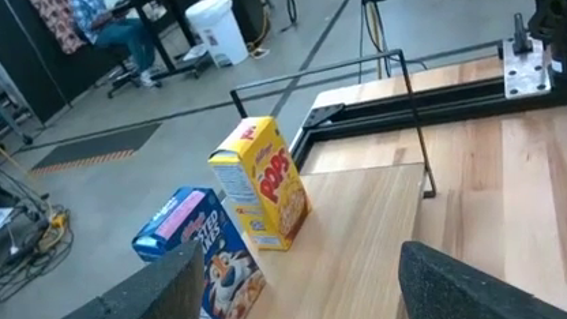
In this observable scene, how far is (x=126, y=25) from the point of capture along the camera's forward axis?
4.425 meters

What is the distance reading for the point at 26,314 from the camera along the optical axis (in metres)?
2.111

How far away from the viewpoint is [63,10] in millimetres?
5090

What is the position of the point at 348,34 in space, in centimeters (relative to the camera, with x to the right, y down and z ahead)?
(53.6, -104.0, 378.3)

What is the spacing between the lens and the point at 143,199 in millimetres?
2669

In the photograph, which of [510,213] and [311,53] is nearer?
[510,213]

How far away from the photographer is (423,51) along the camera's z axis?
3.078 meters

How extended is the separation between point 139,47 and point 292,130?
2.564 m

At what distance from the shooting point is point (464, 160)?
54.7 centimetres

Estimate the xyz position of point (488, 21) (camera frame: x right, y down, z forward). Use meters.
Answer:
(1.378, -0.929, 3.078)

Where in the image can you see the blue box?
(203, 254)

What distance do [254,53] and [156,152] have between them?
62.55 inches

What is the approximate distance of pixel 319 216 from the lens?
486mm

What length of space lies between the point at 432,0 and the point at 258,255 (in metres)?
3.901

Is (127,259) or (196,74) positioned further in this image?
(196,74)

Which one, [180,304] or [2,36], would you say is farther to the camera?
[2,36]

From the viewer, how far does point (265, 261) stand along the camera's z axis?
1.495ft

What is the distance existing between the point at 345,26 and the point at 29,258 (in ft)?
10.048
